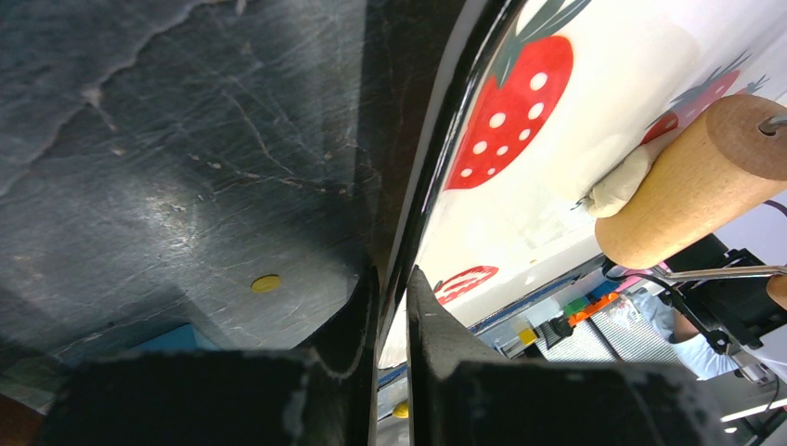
### how much further does the gripper need to advance to be level with the wooden roller at (716,174)
(in centimetres) Reply in plain English.
About 3.2 centimetres.

### How far across, left or right, is the wooden roller at (716,174) from the jaws, in centimetres? Reply in plain English.
Around 12.5 centimetres to the right.

